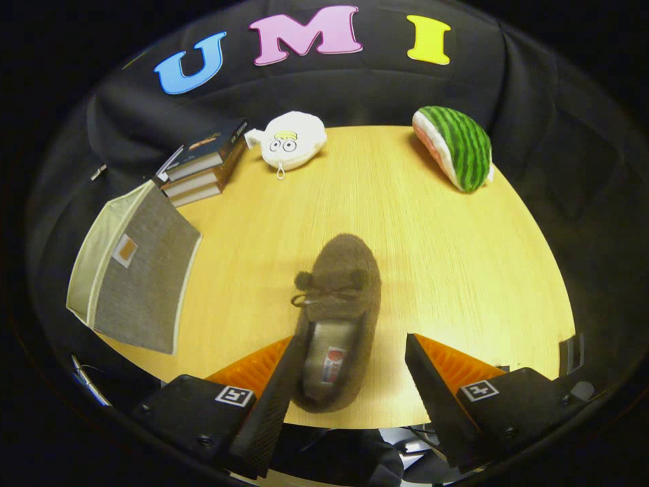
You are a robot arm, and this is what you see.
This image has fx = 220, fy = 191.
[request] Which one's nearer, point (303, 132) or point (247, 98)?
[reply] point (303, 132)
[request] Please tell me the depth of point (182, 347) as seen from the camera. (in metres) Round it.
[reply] ~0.27 m
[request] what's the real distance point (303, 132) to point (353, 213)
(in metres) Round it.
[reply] ~0.26 m
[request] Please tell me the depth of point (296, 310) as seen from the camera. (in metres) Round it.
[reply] ~0.29 m
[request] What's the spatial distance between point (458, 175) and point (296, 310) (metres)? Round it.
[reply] ~0.39 m
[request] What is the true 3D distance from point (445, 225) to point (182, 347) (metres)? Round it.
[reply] ~0.50 m
